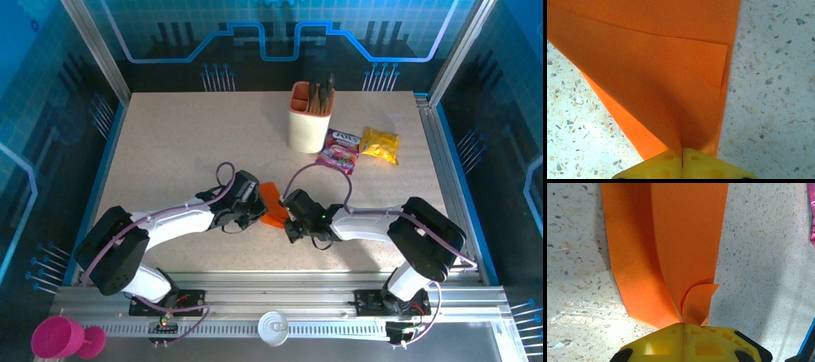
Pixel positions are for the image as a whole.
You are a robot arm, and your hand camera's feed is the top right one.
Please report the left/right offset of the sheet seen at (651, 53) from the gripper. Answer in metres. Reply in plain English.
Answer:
Taken left-right from the claw, the sheet seen at (651, 53) is located 0.017 m to the left.
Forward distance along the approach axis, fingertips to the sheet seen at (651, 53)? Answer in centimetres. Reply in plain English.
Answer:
The forward distance from the fingertips along the gripper's pointing direction to the sheet seen at (651, 53) is 2.8 cm.
